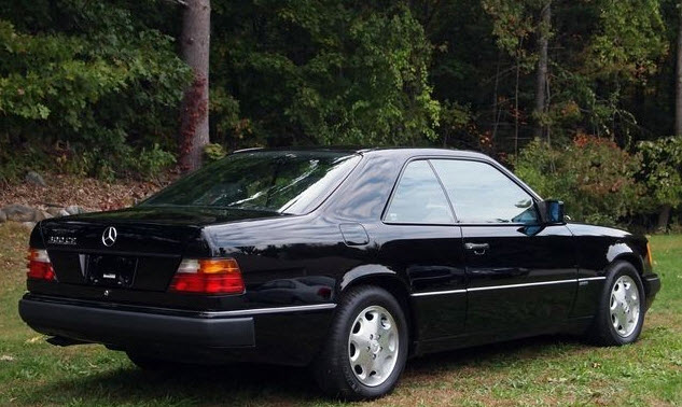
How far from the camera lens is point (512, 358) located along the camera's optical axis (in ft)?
22.7

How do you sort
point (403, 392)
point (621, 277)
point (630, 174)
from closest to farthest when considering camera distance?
point (403, 392) → point (621, 277) → point (630, 174)

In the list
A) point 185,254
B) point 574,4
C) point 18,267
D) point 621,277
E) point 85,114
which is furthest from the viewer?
point 574,4

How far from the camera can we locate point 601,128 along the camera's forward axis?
27.6m

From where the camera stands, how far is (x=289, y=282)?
498 cm

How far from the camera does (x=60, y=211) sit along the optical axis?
14.7m

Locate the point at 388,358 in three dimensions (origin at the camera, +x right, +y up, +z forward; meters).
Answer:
(0.28, -0.92, 5.55)

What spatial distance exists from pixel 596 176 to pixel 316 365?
18234 mm

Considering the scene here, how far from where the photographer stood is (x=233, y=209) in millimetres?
5438

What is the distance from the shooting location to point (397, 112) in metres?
22.4

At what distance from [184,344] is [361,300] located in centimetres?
110

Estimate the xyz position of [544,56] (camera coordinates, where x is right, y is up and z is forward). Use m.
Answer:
(5.79, 4.18, 26.45)

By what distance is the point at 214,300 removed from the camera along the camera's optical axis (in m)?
4.75

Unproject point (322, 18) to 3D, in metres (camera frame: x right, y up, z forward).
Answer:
(-0.46, 4.63, 23.30)

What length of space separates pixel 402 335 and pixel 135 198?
11.7m

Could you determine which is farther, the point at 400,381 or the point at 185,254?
the point at 400,381

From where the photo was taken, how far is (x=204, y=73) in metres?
18.3

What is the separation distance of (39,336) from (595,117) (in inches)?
848

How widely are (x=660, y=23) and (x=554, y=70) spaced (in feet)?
10.6

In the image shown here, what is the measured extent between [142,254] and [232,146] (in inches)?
705

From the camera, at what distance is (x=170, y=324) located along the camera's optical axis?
4.76 m

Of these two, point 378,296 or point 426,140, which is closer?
point 378,296

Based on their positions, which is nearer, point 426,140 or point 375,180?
point 375,180
